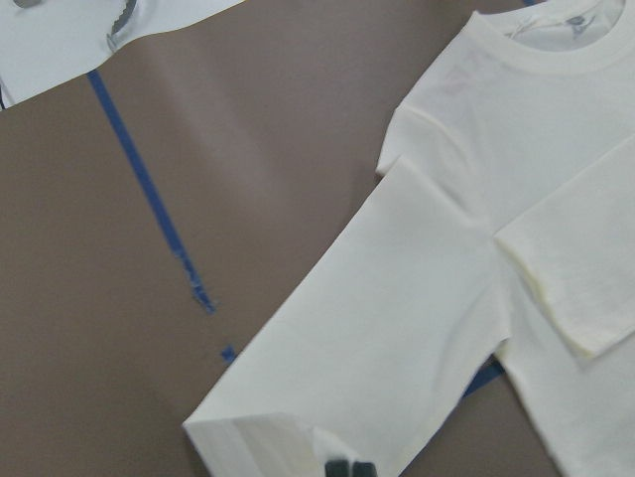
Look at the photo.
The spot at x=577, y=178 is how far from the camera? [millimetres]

Roughly 387 mm

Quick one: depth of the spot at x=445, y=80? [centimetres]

Roughly 41.9 cm

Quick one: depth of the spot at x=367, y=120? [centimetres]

Roughly 40.7 cm

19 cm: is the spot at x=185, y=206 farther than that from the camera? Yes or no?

Yes

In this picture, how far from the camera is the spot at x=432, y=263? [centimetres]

Roughly 36.5 cm

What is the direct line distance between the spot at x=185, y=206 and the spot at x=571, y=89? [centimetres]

Roughly 35.8 cm

